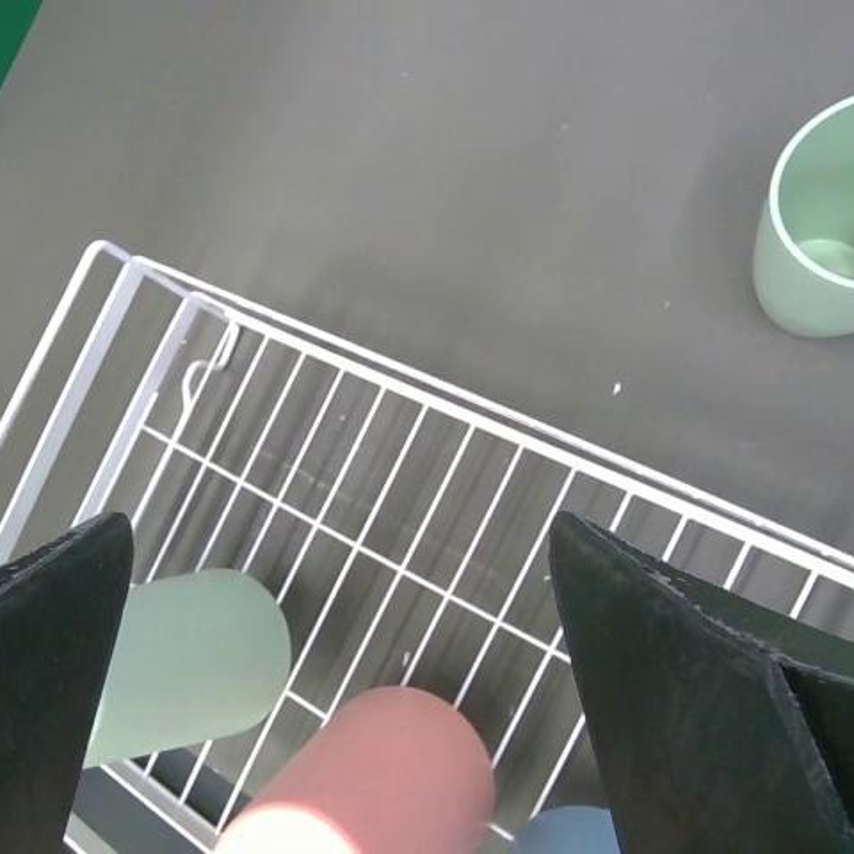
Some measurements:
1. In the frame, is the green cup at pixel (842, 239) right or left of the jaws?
right
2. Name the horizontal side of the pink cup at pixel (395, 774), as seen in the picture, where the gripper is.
left
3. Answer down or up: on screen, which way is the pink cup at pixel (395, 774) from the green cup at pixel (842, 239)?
down
